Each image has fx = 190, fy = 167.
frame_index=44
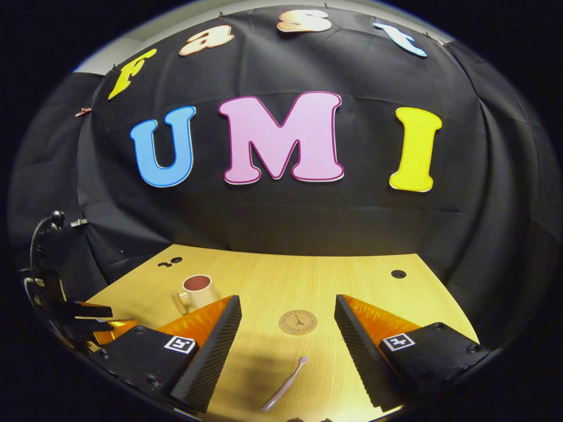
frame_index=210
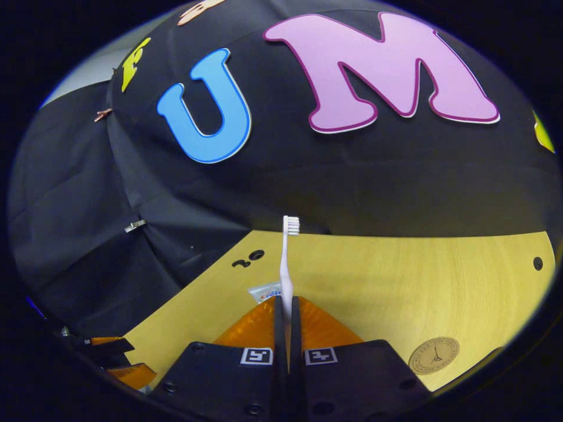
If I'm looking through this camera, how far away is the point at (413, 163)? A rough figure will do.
Close to 275 millimetres.
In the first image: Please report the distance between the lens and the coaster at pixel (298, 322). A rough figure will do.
Its depth is about 373 millimetres.
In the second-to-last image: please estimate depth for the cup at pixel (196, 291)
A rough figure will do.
354 millimetres from the camera.
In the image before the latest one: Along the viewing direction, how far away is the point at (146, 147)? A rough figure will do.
Looks like 534 millimetres.
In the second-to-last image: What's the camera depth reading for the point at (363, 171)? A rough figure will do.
The camera is 524 millimetres from the point at (363, 171).
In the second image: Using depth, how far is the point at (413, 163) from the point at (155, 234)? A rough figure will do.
It comes to 994 millimetres.
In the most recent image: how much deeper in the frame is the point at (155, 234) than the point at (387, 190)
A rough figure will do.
Just about 405 millimetres.
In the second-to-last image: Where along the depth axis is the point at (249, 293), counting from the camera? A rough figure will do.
The depth is 485 millimetres.
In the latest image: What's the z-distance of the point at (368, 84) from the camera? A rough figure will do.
214 millimetres.
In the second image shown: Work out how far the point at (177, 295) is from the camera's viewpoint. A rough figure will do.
The depth is 402 millimetres.
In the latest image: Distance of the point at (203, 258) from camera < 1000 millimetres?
yes
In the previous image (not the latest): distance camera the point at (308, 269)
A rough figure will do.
About 601 millimetres from the camera.
